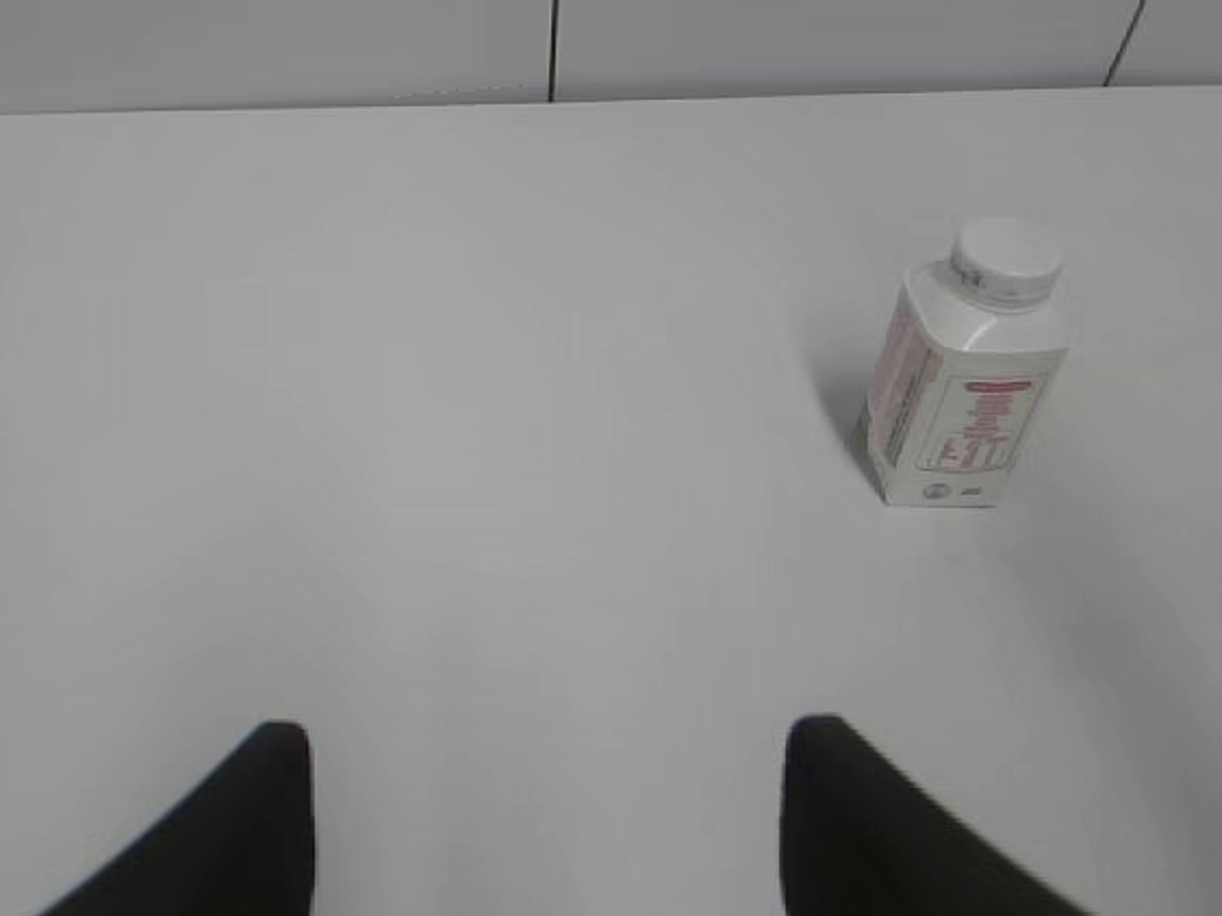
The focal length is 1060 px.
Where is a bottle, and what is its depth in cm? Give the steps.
Location: (960, 400)
Opposite edges: (928, 507), (1012, 219)
Apparent size = sqrt((1012 - 928)**2 + (507 - 219)**2) = 300 px
Physical size ~ 11.7 cm
Depth = focal length * physical size / apparent size = 1060 * 11.7 / 300 = 41.3 cm
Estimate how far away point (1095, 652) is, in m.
0.39
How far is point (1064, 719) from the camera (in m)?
0.38
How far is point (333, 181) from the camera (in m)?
0.62
